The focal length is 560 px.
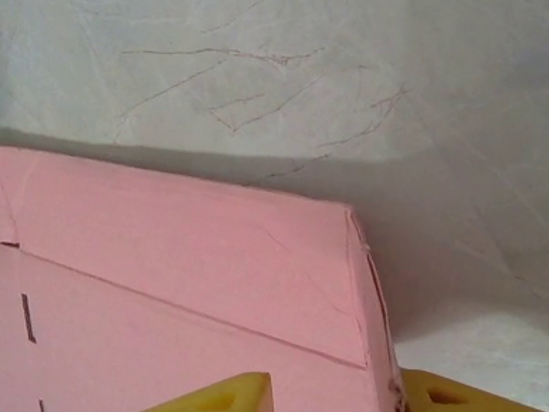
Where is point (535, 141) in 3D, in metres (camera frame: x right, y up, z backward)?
(0.044, 0.011, -0.090)

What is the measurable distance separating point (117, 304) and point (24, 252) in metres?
0.049

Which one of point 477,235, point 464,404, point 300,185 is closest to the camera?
point 464,404

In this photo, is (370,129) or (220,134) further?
(220,134)

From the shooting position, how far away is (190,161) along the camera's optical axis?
0.474 feet

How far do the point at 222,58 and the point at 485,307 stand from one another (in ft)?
0.260

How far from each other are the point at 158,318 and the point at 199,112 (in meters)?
0.062

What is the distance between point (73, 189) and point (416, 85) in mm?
115

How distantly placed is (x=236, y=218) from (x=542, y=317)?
71 millimetres

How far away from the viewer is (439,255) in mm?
106

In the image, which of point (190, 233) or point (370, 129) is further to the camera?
point (190, 233)

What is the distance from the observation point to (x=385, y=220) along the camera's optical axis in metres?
0.112

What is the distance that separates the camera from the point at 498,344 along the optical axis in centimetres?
10.3

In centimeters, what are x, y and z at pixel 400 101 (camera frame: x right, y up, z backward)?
(2.4, 2.0, -10.4)

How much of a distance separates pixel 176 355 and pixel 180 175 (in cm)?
5.3

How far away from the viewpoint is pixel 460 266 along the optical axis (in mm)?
104

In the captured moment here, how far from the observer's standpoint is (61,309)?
0.195 meters

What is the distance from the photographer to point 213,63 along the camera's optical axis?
0.132m

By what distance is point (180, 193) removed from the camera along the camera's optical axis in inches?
5.71

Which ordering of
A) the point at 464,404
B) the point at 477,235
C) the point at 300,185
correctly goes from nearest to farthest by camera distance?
the point at 464,404
the point at 477,235
the point at 300,185

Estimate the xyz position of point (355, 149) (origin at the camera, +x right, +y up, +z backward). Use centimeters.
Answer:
(1.7, 1.1, -11.3)

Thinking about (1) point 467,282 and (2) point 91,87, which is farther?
(2) point 91,87

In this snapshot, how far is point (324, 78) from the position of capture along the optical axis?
114mm
